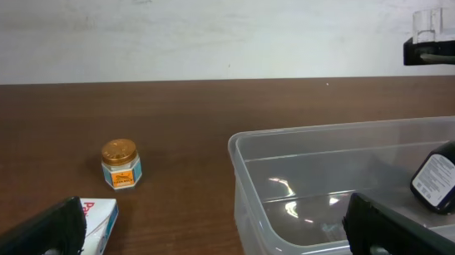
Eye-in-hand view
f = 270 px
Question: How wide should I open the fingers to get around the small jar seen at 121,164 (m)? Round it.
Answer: Maybe 0.04 metres.

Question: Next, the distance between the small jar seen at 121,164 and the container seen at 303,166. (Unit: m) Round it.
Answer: I get 0.20 metres.

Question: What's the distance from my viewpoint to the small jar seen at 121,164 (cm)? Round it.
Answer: I'd estimate 31 centimetres.

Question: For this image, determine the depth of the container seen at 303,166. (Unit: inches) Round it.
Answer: It's 12 inches away.

